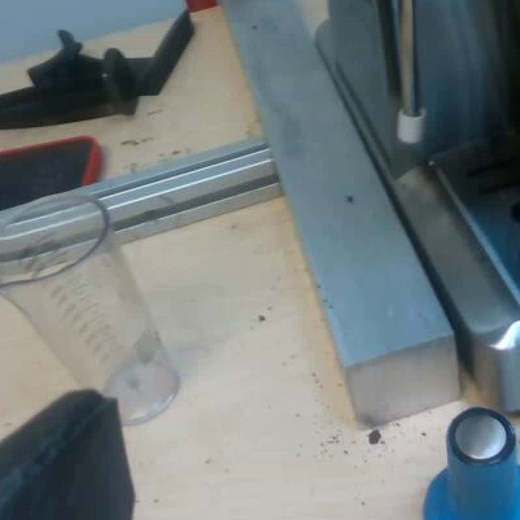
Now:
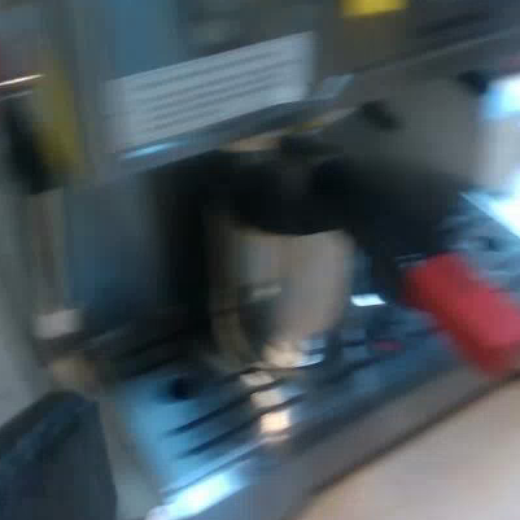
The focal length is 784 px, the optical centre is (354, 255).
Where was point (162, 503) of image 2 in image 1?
[513, 319]
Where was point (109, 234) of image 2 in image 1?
[471, 34]
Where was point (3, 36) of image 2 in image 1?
out of view
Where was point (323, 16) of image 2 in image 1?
out of view
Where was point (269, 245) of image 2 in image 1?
out of view
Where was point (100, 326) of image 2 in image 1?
[449, 141]
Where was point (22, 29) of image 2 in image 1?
out of view
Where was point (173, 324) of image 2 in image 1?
out of view
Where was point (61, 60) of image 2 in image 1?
out of view
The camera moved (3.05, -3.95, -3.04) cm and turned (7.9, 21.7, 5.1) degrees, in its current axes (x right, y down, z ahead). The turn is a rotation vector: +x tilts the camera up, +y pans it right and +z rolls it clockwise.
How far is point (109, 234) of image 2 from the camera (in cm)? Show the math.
Same point in image 1: (471, 34)
Lens distortion: small
Corrected for the turn = (471, 34) rotated by (-7.9, -21.7, -5.1) degrees = (155, 149)
Shift in y = 149 - 234 = -85 px
Pixels from centre = 149 - 255 = -106 px
Depth = (focal length × move down - pixels from centre × move ahead) / shift = (784 × (-3.95) - (-106) × (-3.04)) / (-85) = (-3096.8 - 322.24) / (-85) = -3419.04 / (-85) = 40.2 cm
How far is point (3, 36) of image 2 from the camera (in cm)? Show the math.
Same point in image 1: out of view, so can't triangulate
Estimated depth ≈ 29.7 cm
